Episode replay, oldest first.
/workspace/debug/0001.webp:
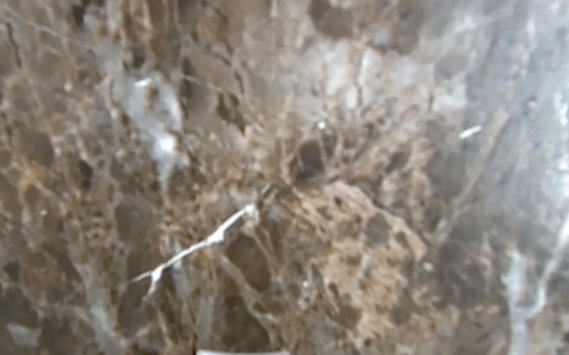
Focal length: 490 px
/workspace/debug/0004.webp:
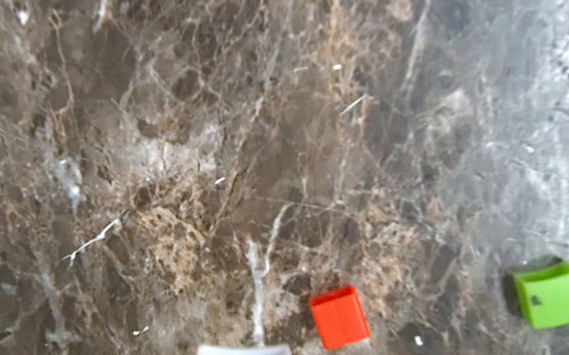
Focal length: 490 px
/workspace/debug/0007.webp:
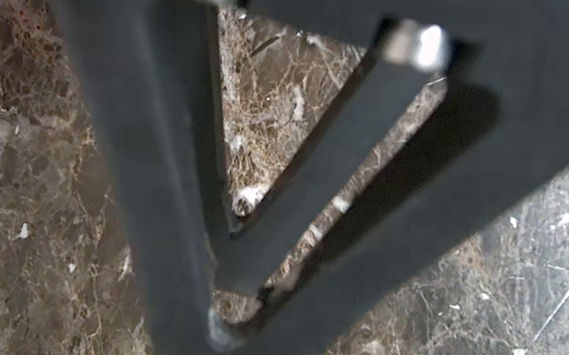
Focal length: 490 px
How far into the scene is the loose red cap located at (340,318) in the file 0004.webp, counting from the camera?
around 7.0 inches
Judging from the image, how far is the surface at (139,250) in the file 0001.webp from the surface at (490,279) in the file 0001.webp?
around 2.6 inches
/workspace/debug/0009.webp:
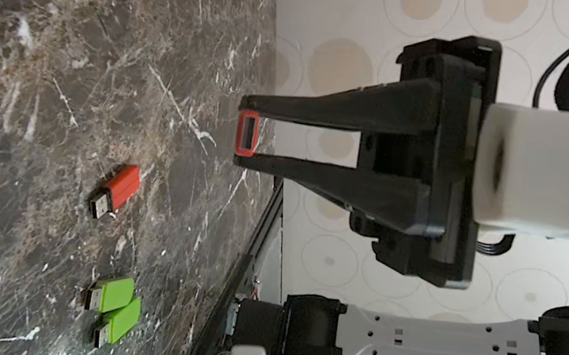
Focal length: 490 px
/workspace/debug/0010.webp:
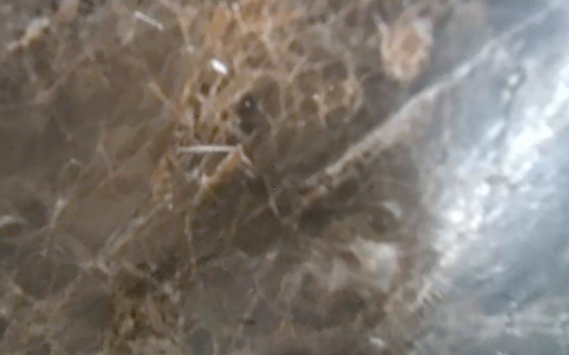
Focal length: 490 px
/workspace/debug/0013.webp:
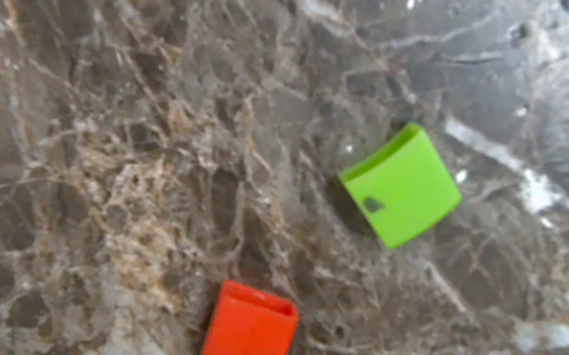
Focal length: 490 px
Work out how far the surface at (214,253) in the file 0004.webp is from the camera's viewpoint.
around 7.1 inches
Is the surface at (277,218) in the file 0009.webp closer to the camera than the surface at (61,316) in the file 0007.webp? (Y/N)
N
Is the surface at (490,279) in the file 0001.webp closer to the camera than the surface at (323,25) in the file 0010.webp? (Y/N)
N
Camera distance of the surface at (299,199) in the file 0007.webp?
around 4.3 inches
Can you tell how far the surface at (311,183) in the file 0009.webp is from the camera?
around 8.2 inches
